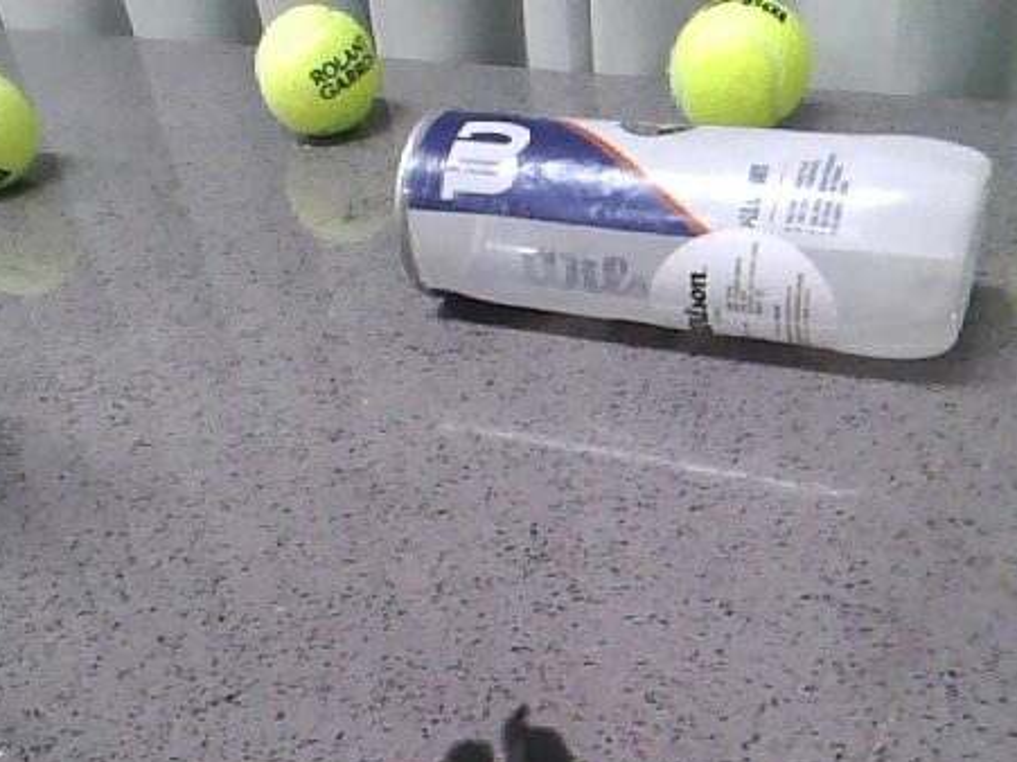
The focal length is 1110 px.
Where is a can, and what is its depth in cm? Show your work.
Pixel: (801, 237)
Endpoints: (400, 218), (974, 250)
Apparent size = √((974 - 400)² + (250 - 218)²) = 575 px
Physical size ≈ 20.4 cm
Distance from the camera = focal length · physical size / apparent size = 1110 · 20.4 / 575 = 39.4 cm
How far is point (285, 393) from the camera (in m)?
0.437
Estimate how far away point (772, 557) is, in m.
0.335
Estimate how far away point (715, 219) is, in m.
0.381
